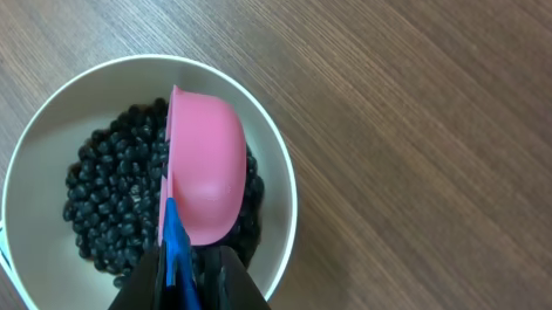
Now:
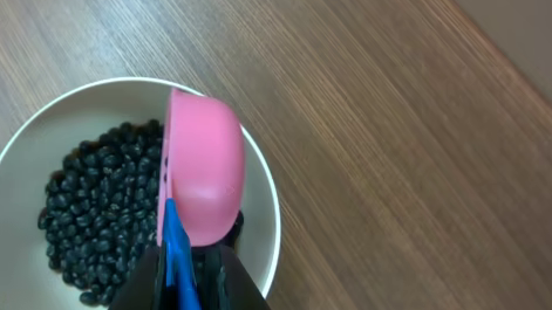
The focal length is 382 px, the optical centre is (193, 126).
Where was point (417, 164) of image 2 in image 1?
[449, 102]
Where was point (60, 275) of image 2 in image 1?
[92, 263]
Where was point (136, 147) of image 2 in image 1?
[146, 128]
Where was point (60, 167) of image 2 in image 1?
[76, 160]
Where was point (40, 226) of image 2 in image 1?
[66, 218]
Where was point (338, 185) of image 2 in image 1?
[364, 137]
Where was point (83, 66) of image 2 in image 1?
[90, 60]
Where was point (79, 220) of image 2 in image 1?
[101, 208]
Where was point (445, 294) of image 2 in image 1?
[500, 235]
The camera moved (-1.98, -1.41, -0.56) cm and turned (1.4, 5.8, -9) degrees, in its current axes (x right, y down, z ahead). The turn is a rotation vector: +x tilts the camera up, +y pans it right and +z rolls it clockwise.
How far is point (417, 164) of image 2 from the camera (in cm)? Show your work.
Same point in image 1: (449, 102)
Lens distortion: small
Without the rotation = (449, 102) rotated by (-1.4, -5.8, 9) degrees = (396, 147)
Shift in x = 396 - 417 = -21 px
Pixels from centre = 396 - 193 = 203 px
Depth = (focal length * move right - pixels from centre * move ahead) / shift = (382 * (-1.98) - 203 * (-0.56)) / (-21) = (-756.36 - (-113.68)) / (-21) = -642.68 / (-21) = 30.6 cm
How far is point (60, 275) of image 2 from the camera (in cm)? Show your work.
Same point in image 1: (92, 263)
Lens distortion: small
Without the rotation = (92, 263) rotated by (-1.4, -5.8, 9) degrees = (26, 257)
Shift in x = 26 - 60 = -34 px
Pixels from centre = 26 - 193 = -167 px
Depth = (focal length * move right - pixels from centre * move ahead) / shift = (382 * (-1.98) - (-167) * (-0.56)) / (-34) = (-756.36 - 93.52) / (-34) = -849.88 / (-34) = 25.0 cm
